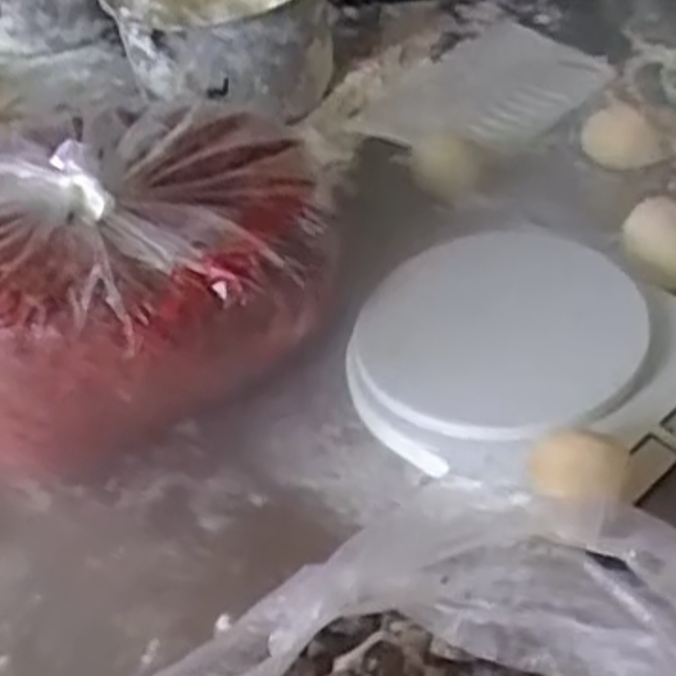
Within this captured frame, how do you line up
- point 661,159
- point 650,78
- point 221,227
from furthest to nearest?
point 650,78, point 661,159, point 221,227

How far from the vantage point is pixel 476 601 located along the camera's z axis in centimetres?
39.7

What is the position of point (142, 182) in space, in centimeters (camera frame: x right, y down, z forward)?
(-9.5, -7.5, 53.8)

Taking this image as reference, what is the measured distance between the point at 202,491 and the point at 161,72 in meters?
0.33

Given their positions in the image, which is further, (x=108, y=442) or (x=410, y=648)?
(x=108, y=442)

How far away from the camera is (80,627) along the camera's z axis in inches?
18.45

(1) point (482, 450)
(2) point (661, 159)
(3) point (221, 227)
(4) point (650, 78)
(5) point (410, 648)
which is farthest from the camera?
(4) point (650, 78)

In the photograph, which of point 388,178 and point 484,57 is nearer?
point 388,178

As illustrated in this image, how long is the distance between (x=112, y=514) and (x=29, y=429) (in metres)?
0.05

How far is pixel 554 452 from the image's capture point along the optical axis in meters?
0.43

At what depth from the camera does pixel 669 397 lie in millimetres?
492

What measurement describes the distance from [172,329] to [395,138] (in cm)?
27.4

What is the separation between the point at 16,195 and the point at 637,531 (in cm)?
31.9

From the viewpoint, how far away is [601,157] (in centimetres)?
64.2

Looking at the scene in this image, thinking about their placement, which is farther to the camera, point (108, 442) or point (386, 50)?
point (386, 50)

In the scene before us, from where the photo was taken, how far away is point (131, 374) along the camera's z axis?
48.8 cm

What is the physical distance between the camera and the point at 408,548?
0.40 m

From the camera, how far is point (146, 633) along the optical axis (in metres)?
0.46

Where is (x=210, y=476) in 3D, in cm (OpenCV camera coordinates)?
(-6.0, 6.5, 52.0)

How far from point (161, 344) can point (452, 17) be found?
45.5cm

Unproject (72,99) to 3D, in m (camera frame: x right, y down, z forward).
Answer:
(-0.198, -0.178, 0.828)

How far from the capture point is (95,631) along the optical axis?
1.528 ft

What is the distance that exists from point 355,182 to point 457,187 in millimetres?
77
